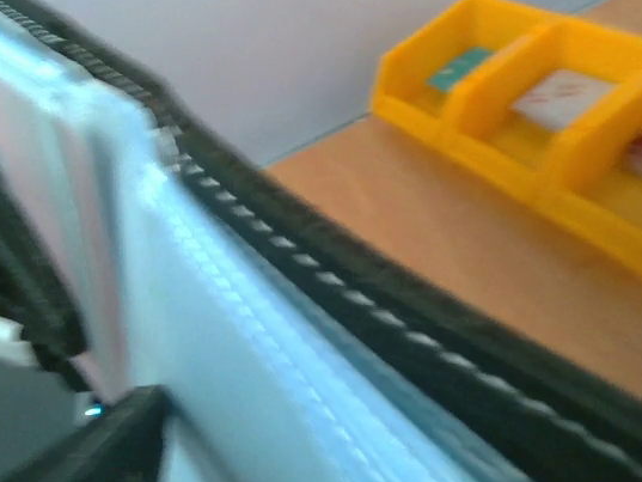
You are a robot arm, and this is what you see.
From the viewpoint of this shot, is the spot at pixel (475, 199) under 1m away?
Yes
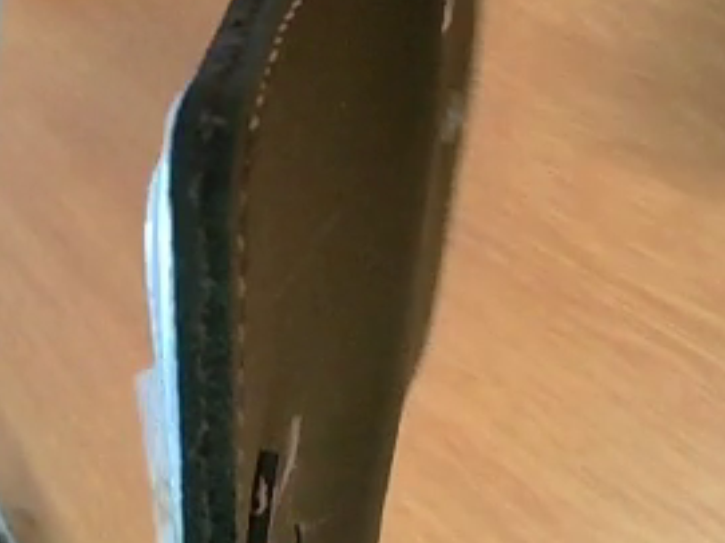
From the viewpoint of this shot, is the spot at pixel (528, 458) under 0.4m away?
Yes
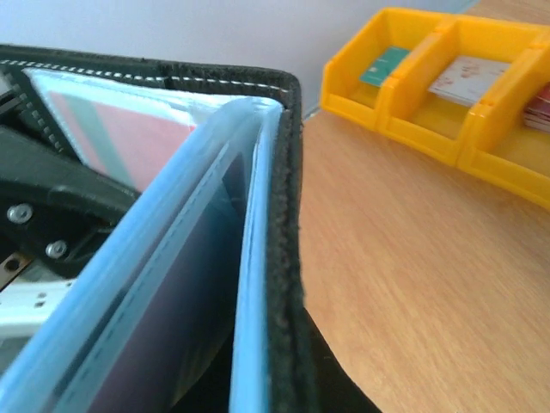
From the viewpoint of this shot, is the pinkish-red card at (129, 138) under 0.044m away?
No
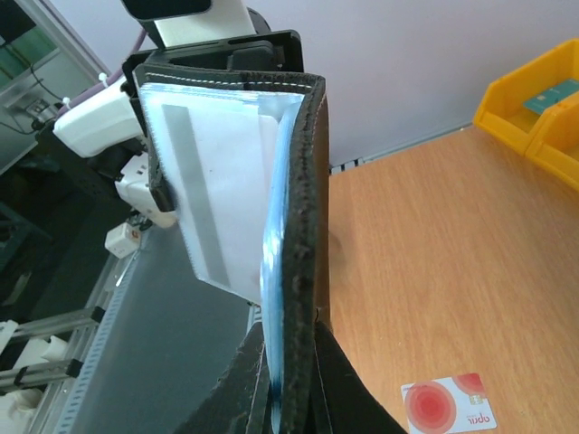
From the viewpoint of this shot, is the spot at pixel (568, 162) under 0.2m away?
No
